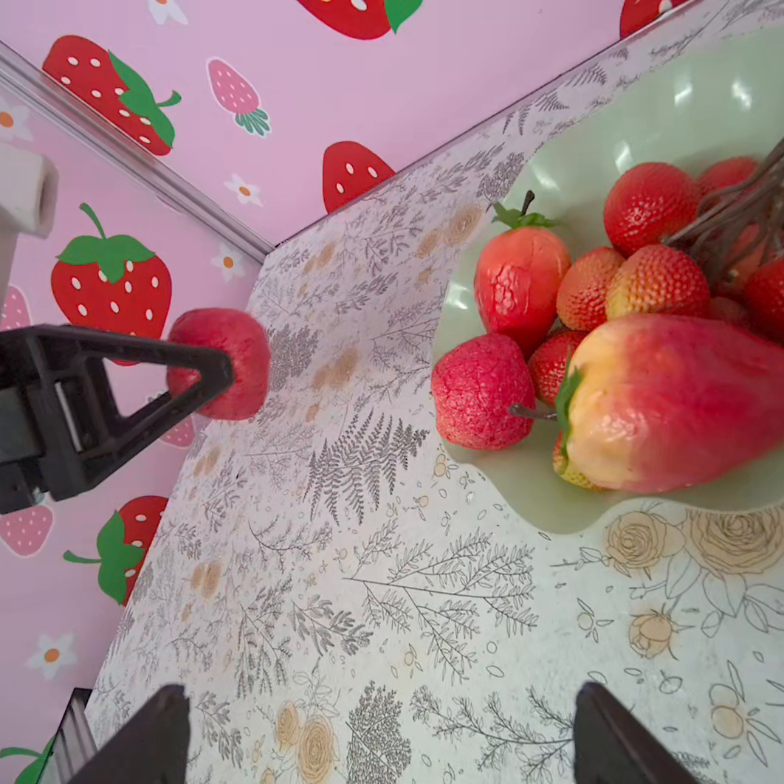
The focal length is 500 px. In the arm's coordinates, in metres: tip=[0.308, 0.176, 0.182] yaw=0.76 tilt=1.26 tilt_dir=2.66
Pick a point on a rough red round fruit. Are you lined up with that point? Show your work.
Rough red round fruit: pixel (480, 379)
Where the gripper would land if it went straight down: (690, 773)
Gap right in the image ~ -0.010 m
Gap up in the image ~ 0.139 m
Image right, in the arm's axes = (cos(yaw), sin(yaw)) = (cos(0.76), sin(0.76)) = (0.725, 0.689)
Image up, in the arm's axes = (-sin(yaw), cos(yaw)) = (-0.689, 0.725)
Move = gap right * image right + gap up * image up = -0.010 * (0.725, 0.689) + 0.139 * (-0.689, 0.725) = (-0.103, 0.094) m
Target = tip + move = (0.308, 0.176) + (-0.103, 0.094) = (0.205, 0.270) m
Distance to move = sqrt((-0.103)**2 + 0.094**2) = 0.139 m
Lined up (within 0.02 m)? 0.139 >= 0.02, so no
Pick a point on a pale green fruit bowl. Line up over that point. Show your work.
Pale green fruit bowl: pixel (711, 108)
Where the gripper would land if it went straight down: (690, 773)
Gap right in the image ~ 0.120 m
Gap up in the image ~ 0.246 m
Image right, in the arm's axes = (cos(yaw), sin(yaw)) = (cos(0.76), sin(0.76)) = (0.725, 0.689)
Image up, in the arm's axes = (-sin(yaw), cos(yaw)) = (-0.689, 0.725)
Move = gap right * image right + gap up * image up = 0.120 * (0.725, 0.689) + 0.246 * (-0.689, 0.725) = (-0.082, 0.261) m
Target = tip + move = (0.308, 0.176) + (-0.082, 0.261) = (0.226, 0.437) m
Distance to move = sqrt((-0.082)**2 + 0.261**2) = 0.274 m
Lined up already (within 0.02 m)? 0.274 >= 0.02, so no
